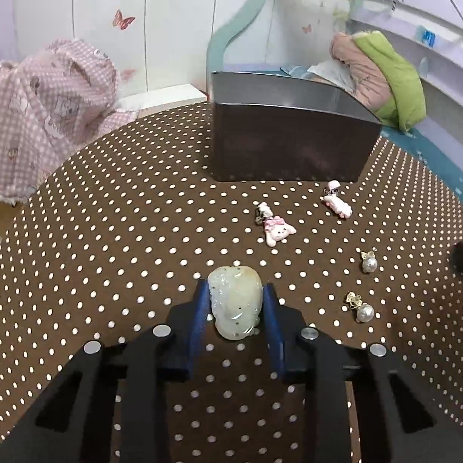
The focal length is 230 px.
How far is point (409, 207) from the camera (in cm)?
19.3
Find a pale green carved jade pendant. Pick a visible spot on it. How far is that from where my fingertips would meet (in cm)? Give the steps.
Where the fingertips would meet: pixel (235, 291), depth ≈ 13.1 cm
Pale green carved jade pendant: pixel (235, 301), depth ≈ 11.5 cm
Forward = object depth - fingertip depth = 11.5 - 13.1 = -1.6 cm
Right of the fingertips ≈ 0.0 cm
Down from the fingertips ≈ 0.1 cm
Straight-line distance = √(forward² + right² + down²) = √((-1.6)² + 0.0² + 0.1²) = 1.6 cm
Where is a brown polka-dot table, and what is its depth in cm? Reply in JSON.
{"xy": [103, 252], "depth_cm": 13.9}
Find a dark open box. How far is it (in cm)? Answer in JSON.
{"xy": [292, 138], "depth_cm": 16.1}
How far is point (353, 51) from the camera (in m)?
0.87
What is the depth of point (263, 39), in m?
1.13
